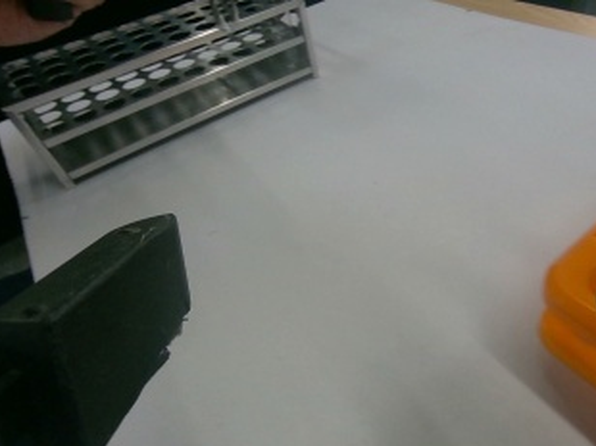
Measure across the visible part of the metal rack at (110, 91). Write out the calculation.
Physical span: about 23.9 cm
Edges: (21, 130), (307, 35)
Apparent span = sqrt((307 - 21)^2 + (130 - 35)^2) = 301 px
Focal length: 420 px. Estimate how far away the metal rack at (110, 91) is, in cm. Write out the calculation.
Depth = focal length * physical span / apparent span = 420 * 23.9 / 301 = 33.3 cm
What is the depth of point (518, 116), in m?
0.32
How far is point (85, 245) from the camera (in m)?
0.28
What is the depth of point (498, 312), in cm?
20.3
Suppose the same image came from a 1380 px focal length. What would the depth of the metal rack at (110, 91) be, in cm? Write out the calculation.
Depth = focal length * physical span / apparent span = 1380 * 23.9 / 301 = 109.6 cm
